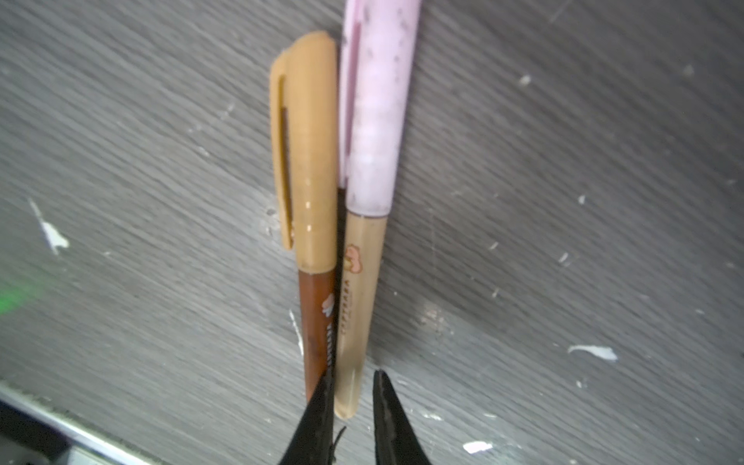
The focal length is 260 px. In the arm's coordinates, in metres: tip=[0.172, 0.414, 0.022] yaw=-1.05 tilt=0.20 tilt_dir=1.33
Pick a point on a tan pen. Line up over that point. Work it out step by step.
Tan pen: pixel (303, 92)
Where the gripper would land: (361, 383)
Gap right in the picture ≈ -0.014 m
Gap up in the picture ≈ 0.089 m
Picture right, in the arm's axes = (cos(yaw), sin(yaw)) = (cos(-1.05), sin(-1.05)) = (0.498, -0.867)
Picture up, in the arm's axes = (-sin(yaw), cos(yaw)) = (0.867, 0.498)
Move = gap right · picture right + gap up · picture up = -0.014 · (0.498, -0.867) + 0.089 · (0.867, 0.498) = (0.070, 0.056) m
New position = tip + move = (0.172, 0.414) + (0.070, 0.056) = (0.242, 0.470) m
Distance to move = √(0.070² + 0.056²) = 0.090 m
Already lined up (within 0.02 m)? 0.090 ≥ 0.02, so no
